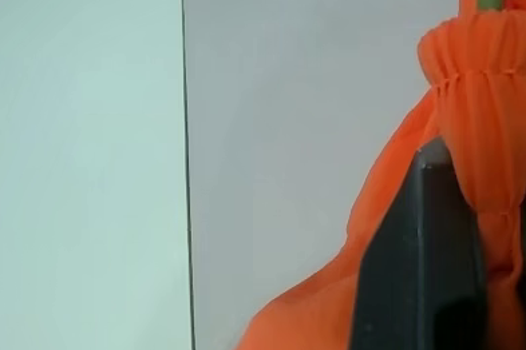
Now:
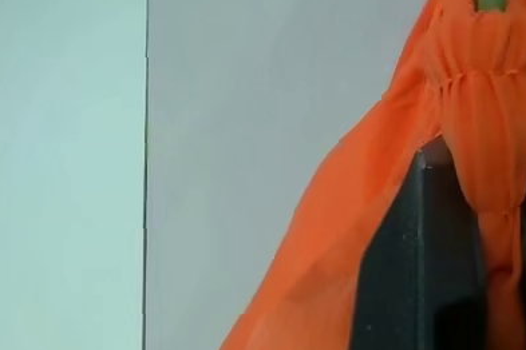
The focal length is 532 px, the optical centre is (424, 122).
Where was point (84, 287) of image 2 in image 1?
[126, 233]
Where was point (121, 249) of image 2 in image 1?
[159, 196]
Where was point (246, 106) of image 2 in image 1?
[282, 54]
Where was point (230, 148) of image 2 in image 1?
[266, 98]
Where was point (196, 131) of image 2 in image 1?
[231, 79]
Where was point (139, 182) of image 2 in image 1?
[176, 130]
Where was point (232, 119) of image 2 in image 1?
[267, 68]
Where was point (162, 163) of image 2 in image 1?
[198, 111]
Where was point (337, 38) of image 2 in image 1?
out of view
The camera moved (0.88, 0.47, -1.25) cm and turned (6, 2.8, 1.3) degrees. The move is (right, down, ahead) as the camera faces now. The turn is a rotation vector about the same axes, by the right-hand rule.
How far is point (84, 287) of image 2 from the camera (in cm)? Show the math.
In image 1: (126, 233)
Lens distortion: too large to triangulate
Depth by eye ≈ 30.9 cm
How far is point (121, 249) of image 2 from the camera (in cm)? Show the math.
In image 1: (159, 196)
Lens distortion: too large to triangulate
Depth by eye ≈ 31.4 cm
